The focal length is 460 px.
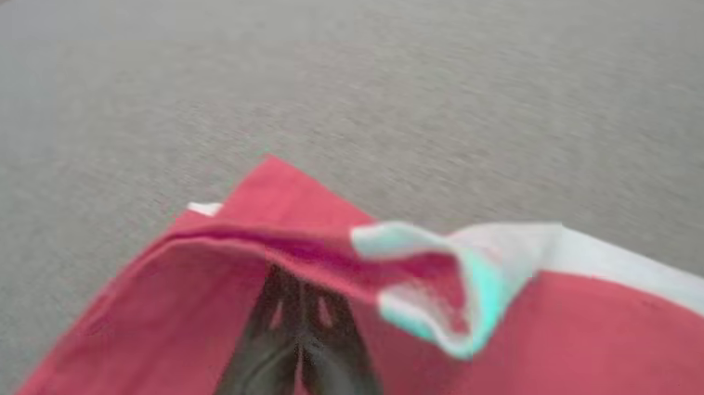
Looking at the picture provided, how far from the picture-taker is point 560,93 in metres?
0.215

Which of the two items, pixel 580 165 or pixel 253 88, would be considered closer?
pixel 580 165

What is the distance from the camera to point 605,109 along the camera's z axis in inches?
8.10

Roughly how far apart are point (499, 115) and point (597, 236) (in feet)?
0.226

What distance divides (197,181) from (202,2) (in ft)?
0.605

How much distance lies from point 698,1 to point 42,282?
0.365 meters

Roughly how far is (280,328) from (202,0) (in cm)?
31.3

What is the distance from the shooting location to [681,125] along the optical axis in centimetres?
19.6

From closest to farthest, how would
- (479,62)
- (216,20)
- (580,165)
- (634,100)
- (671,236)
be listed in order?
1. (671,236)
2. (580,165)
3. (634,100)
4. (479,62)
5. (216,20)

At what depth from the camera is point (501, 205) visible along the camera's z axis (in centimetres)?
17.6

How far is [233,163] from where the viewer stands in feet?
0.676

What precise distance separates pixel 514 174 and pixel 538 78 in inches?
2.54

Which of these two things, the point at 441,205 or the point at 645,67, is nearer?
the point at 441,205

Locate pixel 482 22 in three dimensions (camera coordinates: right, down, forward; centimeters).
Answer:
(7.0, -9.4, 26.6)

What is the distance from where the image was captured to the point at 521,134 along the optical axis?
0.199m

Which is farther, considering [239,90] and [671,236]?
[239,90]

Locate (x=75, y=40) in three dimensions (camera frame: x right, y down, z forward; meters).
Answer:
(-0.197, -0.113, 0.313)

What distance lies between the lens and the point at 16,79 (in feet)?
0.951

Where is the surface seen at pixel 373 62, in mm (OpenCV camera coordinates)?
(11, -69, 245)

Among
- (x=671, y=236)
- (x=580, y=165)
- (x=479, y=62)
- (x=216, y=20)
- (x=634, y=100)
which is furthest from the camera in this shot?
(x=216, y=20)

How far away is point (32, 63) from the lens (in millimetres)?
300

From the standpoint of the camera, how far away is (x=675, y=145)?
0.189 m

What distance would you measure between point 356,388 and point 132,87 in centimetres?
25.0
